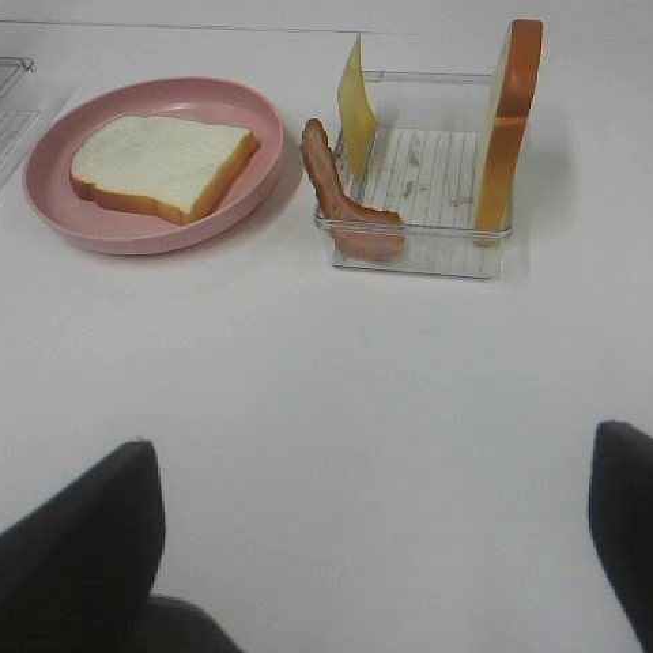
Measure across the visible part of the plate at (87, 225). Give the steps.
Real size: about 19.9 cm
Edges: (27, 195), (282, 138)
Apparent size = sqrt((282 - 27)^2 + (195 - 138)^2) = 261 px
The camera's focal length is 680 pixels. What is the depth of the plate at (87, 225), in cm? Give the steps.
Distance = focal length * real size / apparent size = 680 * 19.9 / 261 = 51.8 cm
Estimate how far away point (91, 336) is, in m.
0.460
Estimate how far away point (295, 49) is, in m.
0.689
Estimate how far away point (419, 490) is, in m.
0.376
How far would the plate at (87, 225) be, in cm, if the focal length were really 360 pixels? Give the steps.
Distance = focal length * real size / apparent size = 360 * 19.9 / 261 = 27.4 cm
